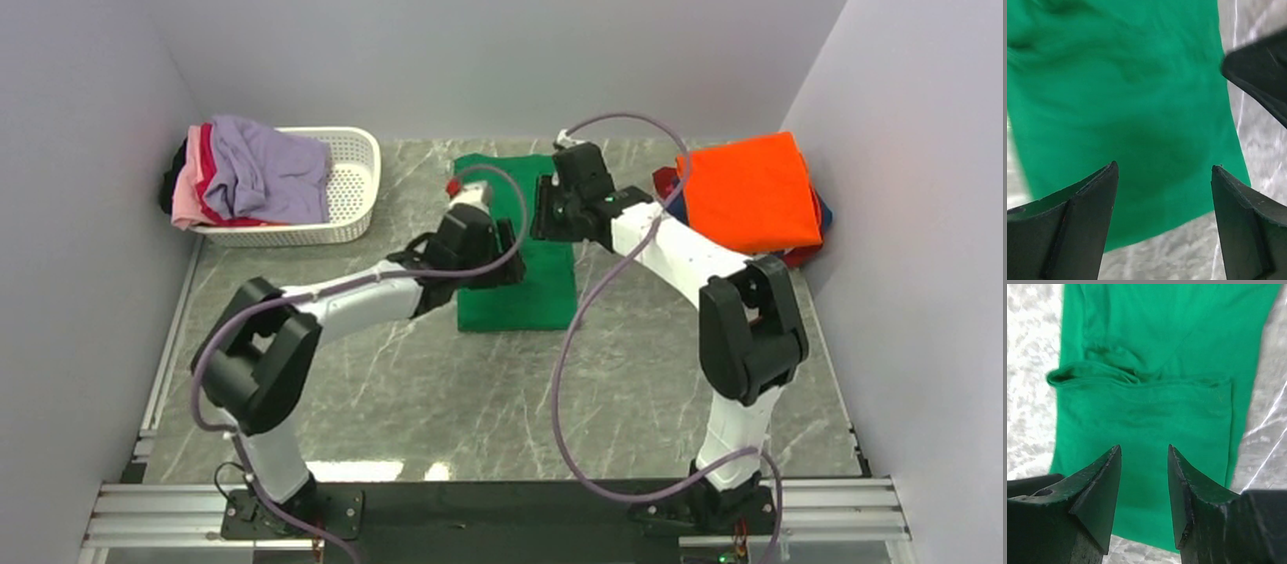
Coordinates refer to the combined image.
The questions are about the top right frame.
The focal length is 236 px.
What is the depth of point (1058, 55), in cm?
18.6
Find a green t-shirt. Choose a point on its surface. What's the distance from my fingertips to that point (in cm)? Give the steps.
Where the fingertips would meet: at (1164, 169), depth ~ 14.9 cm
Green t-shirt: at (1120, 98), depth ~ 21.0 cm
Ahead = object depth - fingertip depth = 21.0 - 14.9 = 6.1 cm
Right of the fingertips ~ -4.1 cm
Down from the fingertips ~ -5.6 cm
Total distance = sqrt(ahead**2 + right**2 + down**2) = sqrt(6.1**2 + (-4.1)**2 + (-5.6)**2) = 9.2 cm
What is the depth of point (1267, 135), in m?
0.301
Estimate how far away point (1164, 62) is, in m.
0.228
